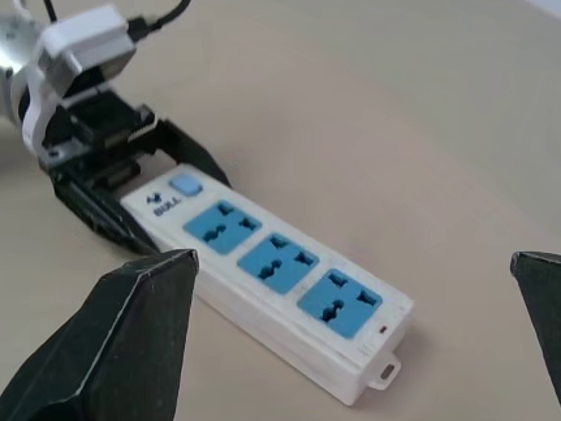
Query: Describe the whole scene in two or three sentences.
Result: A white power strip with three blue sockets and a blue switch lies diagonally across the middle of the view, with a black gripper around its far end. That gripper is attached to a robot arm with a white part and a black cable at the upper left. Two dark fingers of the camera's own gripper show at the left and right edges, and the background is a plain beige surface.
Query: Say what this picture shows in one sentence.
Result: A robot gripper holds one end of a white power strip with blue sockets above a plain beige surface, seen between the dark fingers of another gripper.
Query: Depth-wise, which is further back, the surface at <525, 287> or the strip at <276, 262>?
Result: strip at <276, 262>
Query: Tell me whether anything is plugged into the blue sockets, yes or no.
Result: No, they're all empty.
